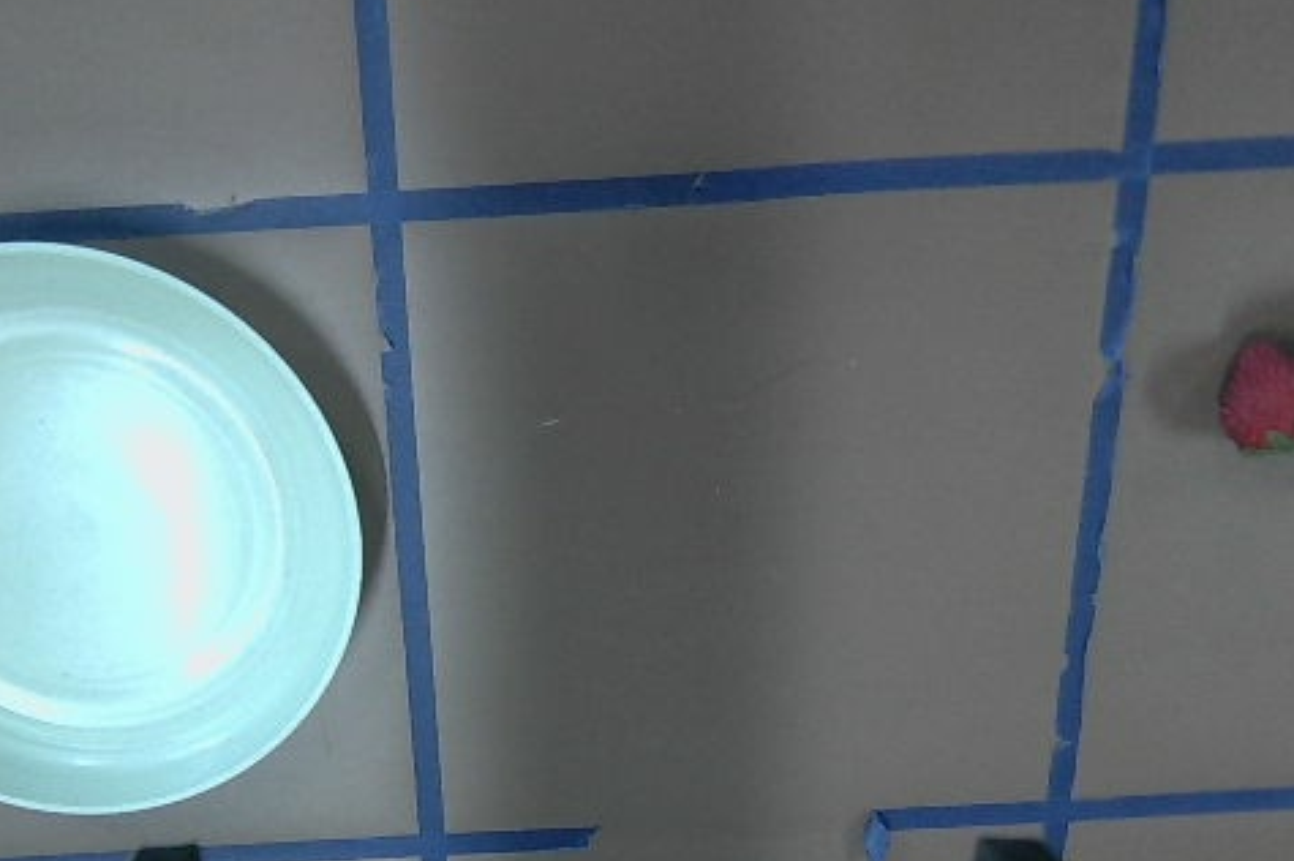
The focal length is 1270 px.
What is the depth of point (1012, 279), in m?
0.413
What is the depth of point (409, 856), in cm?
48.6
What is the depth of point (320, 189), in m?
0.402
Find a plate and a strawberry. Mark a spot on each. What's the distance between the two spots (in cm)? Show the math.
Plate: pixel (64, 540), depth ≈ 43.6 cm
Strawberry: pixel (1273, 396), depth ≈ 40.4 cm
Difference in the image plane ≈ 39.8 cm
Depth difference = 43.6 - 40.4 = 3.2 cm
Straight-line distance = √(difference in the image plane² + depth difference²) = √(39.8² + 3.2²) = 39.9 cm
